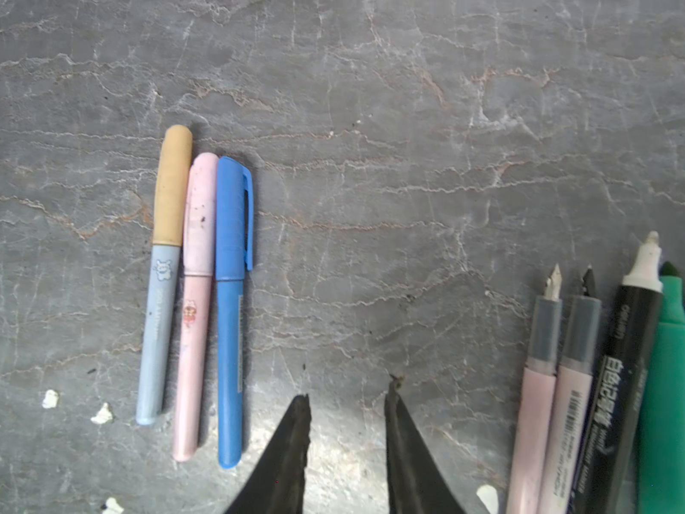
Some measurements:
**Question:** Guess how far point column 243, row 425 is from the lens. (in meters)
**Answer:** ~0.144 m

**Question:** Checking: how far is point column 501, row 354 from my camera right now (meters)?
**Answer:** ~0.140 m

**Question:** In this image, is point column 393, row 180 over 0.06 m away from the camera?
**Answer:** yes

**Question:** What's the z-distance of point column 643, row 43 from the camera (meters)?
**Answer:** ~0.147 m

